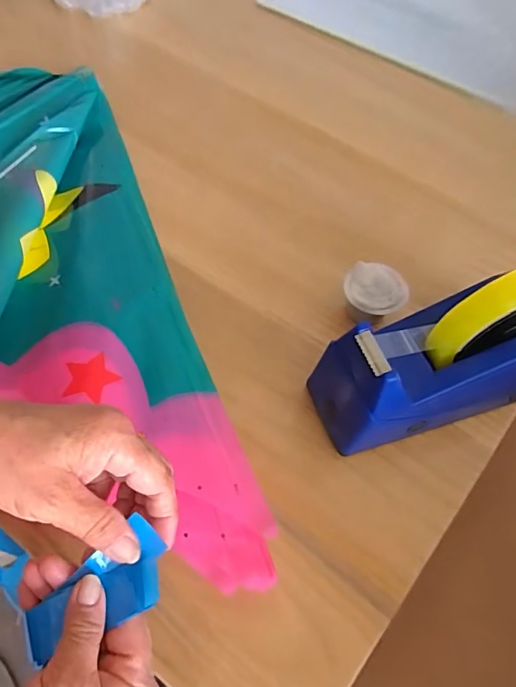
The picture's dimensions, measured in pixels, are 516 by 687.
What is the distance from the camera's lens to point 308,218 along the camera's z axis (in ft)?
1.701

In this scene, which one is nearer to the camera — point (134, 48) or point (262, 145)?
point (262, 145)

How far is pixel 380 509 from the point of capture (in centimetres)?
35.7

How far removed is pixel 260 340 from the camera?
43.5cm

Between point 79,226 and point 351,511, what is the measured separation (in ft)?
1.146

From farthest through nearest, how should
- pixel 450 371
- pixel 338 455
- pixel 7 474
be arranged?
pixel 338 455 → pixel 450 371 → pixel 7 474

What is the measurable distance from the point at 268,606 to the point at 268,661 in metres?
0.034

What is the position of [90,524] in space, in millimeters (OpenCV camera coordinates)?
(-80, 87, 215)

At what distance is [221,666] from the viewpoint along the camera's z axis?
0.934 ft

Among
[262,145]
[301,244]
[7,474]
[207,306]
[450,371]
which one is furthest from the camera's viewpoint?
[262,145]

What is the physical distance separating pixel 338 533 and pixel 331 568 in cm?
2.6

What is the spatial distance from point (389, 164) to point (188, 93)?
9.75 inches

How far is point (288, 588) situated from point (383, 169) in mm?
455

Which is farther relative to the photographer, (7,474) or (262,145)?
(262,145)

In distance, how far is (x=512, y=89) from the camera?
30.73 inches

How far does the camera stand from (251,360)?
42.5 centimetres

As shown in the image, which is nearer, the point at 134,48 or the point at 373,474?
the point at 373,474

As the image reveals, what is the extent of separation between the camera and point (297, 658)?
29.2cm

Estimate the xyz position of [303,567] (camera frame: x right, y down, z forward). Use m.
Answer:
(0.032, 0.161, 0.332)

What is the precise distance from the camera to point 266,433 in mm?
389

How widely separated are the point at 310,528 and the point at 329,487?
0.115ft

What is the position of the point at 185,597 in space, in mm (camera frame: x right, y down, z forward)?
(-49, 174, 307)

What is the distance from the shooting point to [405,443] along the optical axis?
1.279 ft
